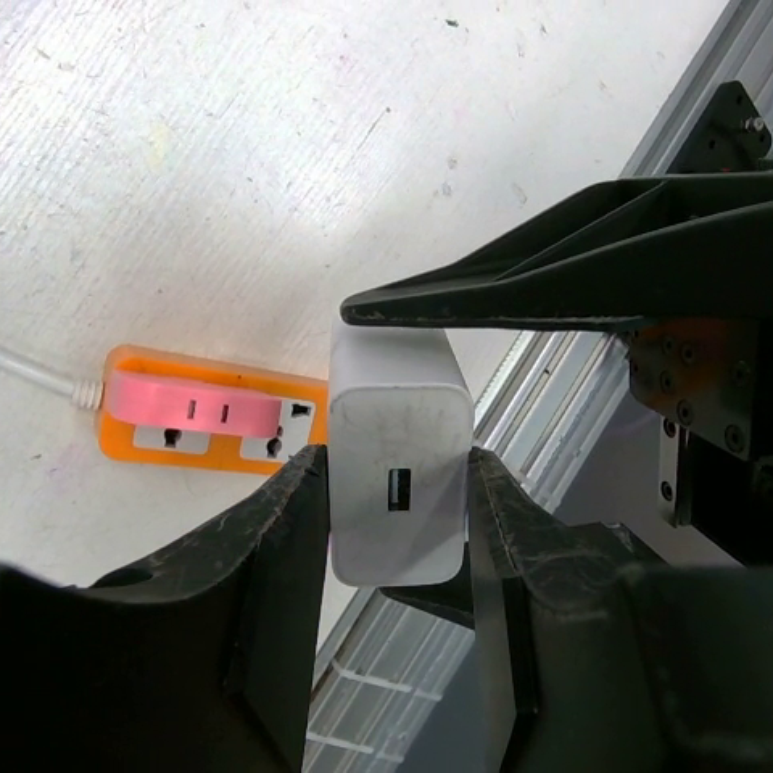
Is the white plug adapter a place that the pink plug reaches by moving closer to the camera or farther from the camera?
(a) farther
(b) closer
(b)
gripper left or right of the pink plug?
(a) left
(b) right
(b)
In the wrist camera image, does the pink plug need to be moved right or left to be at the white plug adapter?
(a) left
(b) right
(b)
